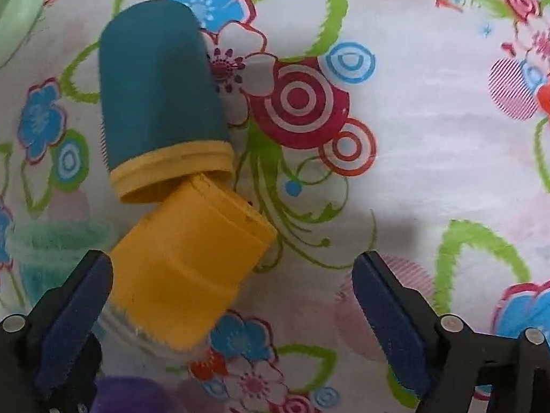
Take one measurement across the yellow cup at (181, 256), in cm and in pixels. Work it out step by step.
Actual span: about 5.7 cm
Edge pixels: (140, 220), (232, 301)
Span in the image = sqrt((232 - 140)^2 + (301 - 220)^2) = 123 px
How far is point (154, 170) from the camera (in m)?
0.144
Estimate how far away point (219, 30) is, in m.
0.203
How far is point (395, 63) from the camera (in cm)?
15.9
